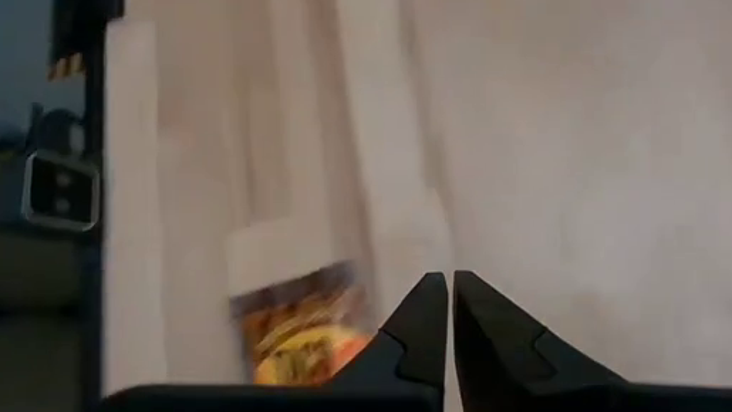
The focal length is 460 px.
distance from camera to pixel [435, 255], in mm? approx. 245 mm
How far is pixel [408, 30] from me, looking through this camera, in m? approx. 0.282 m
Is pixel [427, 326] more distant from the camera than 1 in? yes
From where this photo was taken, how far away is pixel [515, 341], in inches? approx. 2.7 in
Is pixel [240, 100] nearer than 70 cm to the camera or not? yes
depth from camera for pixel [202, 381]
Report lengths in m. approx. 0.273 m
